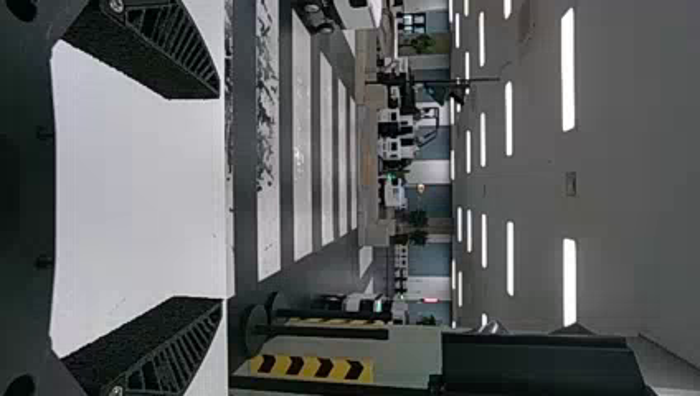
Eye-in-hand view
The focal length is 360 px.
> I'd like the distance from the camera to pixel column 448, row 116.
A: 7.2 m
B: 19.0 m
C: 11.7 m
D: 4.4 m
C
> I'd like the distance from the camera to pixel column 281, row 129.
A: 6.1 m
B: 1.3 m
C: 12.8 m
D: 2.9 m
D
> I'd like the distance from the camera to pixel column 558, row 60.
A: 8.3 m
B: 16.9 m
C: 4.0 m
C
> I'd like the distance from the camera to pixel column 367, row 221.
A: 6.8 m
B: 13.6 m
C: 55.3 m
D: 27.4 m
A
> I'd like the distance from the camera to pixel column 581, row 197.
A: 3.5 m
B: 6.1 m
A
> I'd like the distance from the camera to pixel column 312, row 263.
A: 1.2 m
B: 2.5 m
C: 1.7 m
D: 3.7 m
D
